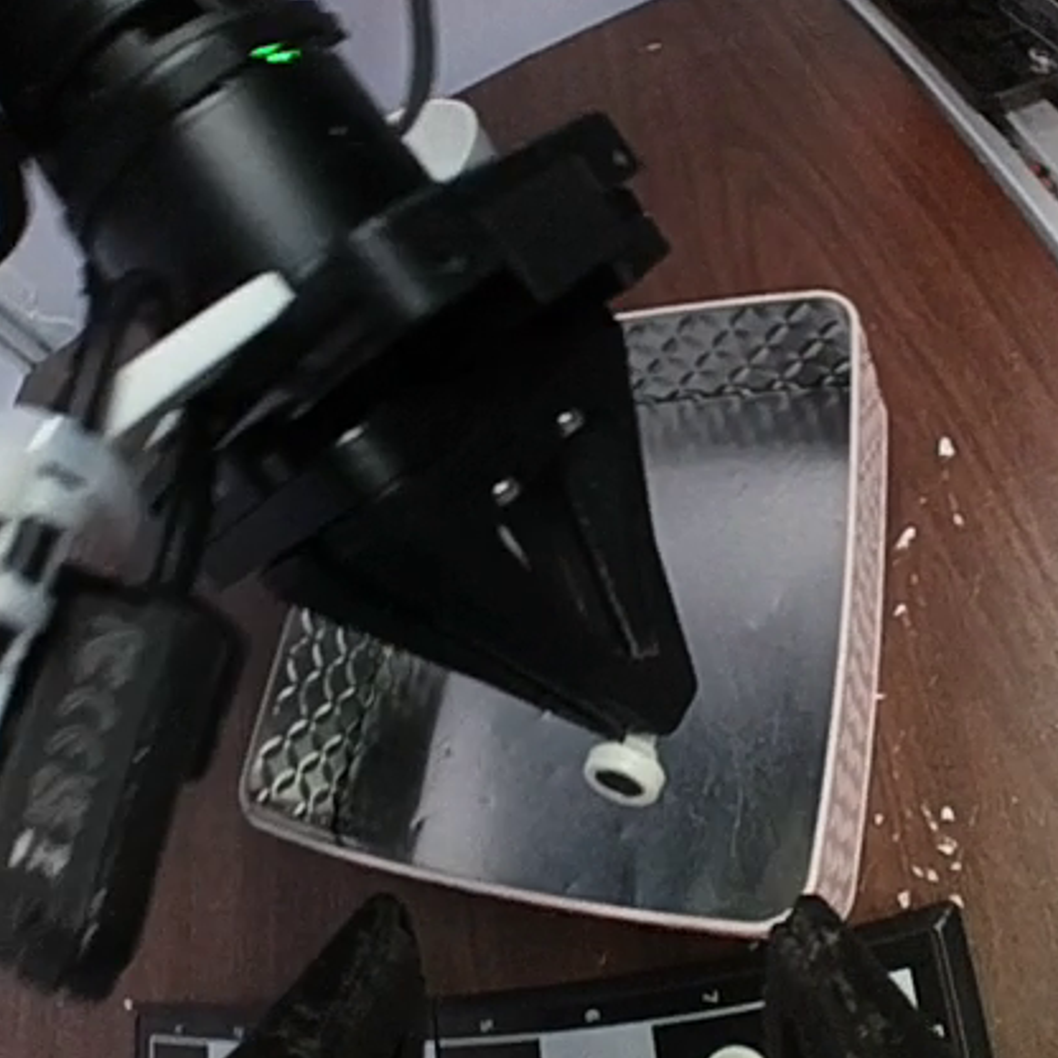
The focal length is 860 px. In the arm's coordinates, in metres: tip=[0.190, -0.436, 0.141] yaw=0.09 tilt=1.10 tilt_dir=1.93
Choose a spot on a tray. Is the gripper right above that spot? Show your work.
Tray: at (395, 764)
Going straight down, the gripper lands at: (828, 971)
Gap right in the picture ≈ -0.135 m
Gap up in the picture ≈ 0.072 m
Picture right, in the arm's axes = (cos(yaw), sin(yaw)) = (cos(0.09), sin(0.09)) = (0.996, 0.090)
Picture up, in the arm's axes = (-sin(yaw), cos(yaw)) = (-0.090, 0.996)
Move = gap right × picture right + gap up × picture up = -0.135 × (0.996, 0.090) + 0.072 × (-0.090, 0.996) = (-0.141, 0.060) m
Target = tip + move = (0.190, -0.436) + (-0.141, 0.060) = (0.049, -0.376) m
Distance to move = √((-0.141)² + 0.060²) = 0.153 m
Lined up (within 0.02 m)? 0.153 ≥ 0.02, so no
